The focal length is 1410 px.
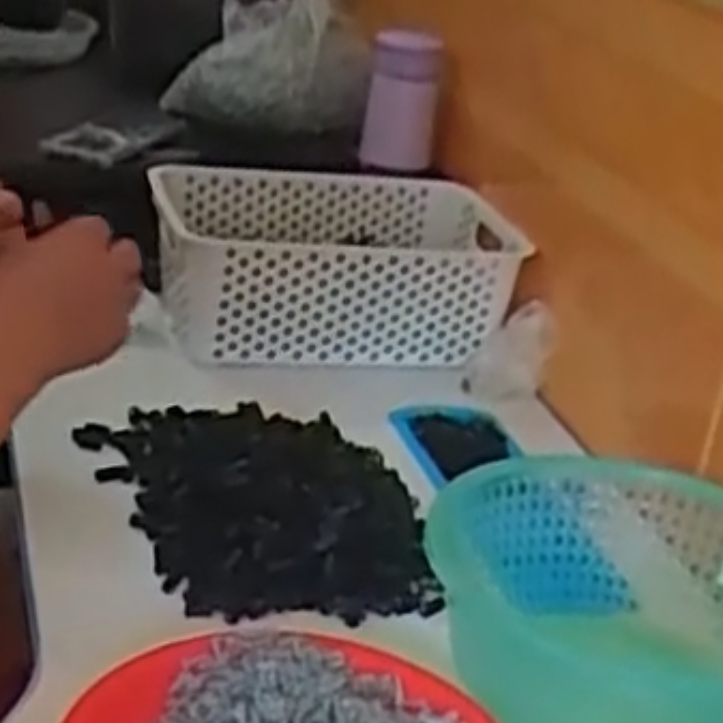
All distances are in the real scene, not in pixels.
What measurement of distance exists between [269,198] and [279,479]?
0.47 metres

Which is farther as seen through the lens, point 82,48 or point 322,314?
point 82,48

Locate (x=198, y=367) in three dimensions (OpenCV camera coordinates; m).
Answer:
(-0.141, 0.006, 1.218)

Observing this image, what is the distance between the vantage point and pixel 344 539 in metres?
0.90

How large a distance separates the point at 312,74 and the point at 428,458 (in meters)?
0.45

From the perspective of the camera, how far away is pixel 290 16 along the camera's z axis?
4.588 feet

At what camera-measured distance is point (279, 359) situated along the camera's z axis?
1.22 m

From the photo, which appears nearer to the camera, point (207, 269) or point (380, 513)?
point (380, 513)

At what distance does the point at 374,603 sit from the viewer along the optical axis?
871mm

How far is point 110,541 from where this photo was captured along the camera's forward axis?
935 mm

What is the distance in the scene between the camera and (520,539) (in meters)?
0.88

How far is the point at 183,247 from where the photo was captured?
3.783ft

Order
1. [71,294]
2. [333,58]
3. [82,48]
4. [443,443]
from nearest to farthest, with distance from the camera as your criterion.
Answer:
[71,294]
[443,443]
[333,58]
[82,48]

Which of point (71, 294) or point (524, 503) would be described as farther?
point (524, 503)

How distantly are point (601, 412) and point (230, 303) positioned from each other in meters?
0.32

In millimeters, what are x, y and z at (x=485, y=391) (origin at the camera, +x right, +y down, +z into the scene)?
(107, 26, 1209)

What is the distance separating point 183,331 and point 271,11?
369 millimetres

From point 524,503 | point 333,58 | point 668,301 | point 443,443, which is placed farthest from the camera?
point 333,58

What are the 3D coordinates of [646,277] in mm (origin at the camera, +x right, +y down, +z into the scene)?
(209, -61, 1044)

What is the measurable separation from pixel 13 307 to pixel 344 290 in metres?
0.45

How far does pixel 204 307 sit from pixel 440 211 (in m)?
0.27

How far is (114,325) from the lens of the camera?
80.5 cm

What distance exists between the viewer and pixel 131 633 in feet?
2.80
